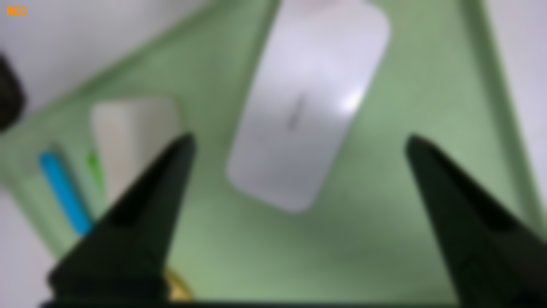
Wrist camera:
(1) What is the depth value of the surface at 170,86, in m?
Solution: Approx. 0.217 m.
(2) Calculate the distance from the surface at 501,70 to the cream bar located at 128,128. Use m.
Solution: Approx. 0.224 m.
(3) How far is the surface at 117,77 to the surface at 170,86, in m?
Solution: Approx. 0.045 m.
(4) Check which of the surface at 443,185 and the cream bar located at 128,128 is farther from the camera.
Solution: The cream bar located at 128,128.
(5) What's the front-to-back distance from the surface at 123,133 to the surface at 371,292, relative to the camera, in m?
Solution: Approx. 0.069 m.
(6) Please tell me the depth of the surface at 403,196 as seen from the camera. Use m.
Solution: Approx. 0.200 m.
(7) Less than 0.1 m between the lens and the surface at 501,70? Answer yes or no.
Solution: No.
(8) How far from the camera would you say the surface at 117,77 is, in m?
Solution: Approx. 0.221 m.
